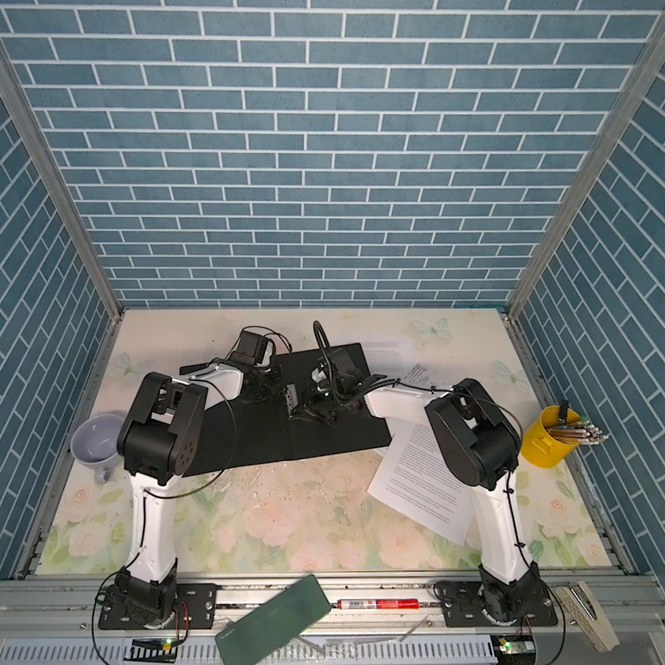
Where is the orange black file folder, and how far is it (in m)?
(236, 430), 0.575 m
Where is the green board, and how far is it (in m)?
(308, 596), 0.749 m
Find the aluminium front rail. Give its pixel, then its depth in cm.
(377, 600), 75.4 cm
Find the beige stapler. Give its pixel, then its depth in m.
(581, 608), 0.729 m
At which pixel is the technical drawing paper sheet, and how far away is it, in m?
(419, 374), 1.091 m
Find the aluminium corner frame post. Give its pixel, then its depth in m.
(562, 239), 1.061 m
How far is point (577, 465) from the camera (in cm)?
98.9
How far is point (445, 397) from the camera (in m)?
0.613
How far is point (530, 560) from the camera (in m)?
0.654
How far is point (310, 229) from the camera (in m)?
1.070
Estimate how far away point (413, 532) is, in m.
0.844
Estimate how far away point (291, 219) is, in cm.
105.4
